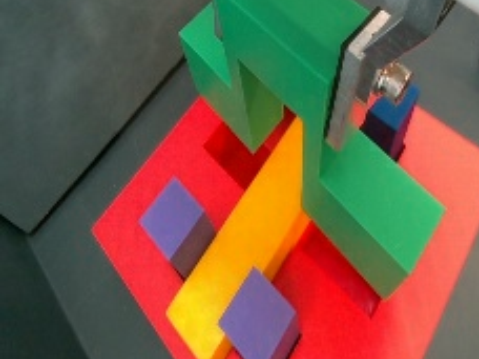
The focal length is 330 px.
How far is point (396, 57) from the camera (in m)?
0.102
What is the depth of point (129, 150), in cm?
35.9
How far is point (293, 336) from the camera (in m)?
0.194
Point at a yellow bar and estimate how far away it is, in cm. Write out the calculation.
Pixel: (267, 221)
Edge pixels: (223, 226), (282, 262)
Size in the image = sqrt((282 - 223)^2 + (262 - 226)^2) = 69 px
Actual size ≈ 4.4 cm
Depth = focal length * actual size / size in the image = 330 * 4.4 / 69 = 21.0 cm
